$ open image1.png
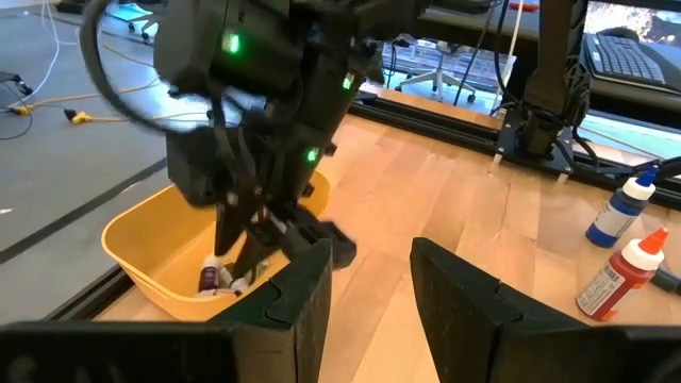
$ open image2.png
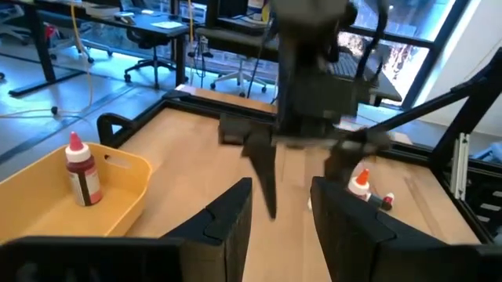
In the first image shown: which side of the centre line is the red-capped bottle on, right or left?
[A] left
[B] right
B
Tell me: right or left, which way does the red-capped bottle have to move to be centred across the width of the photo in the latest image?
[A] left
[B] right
B
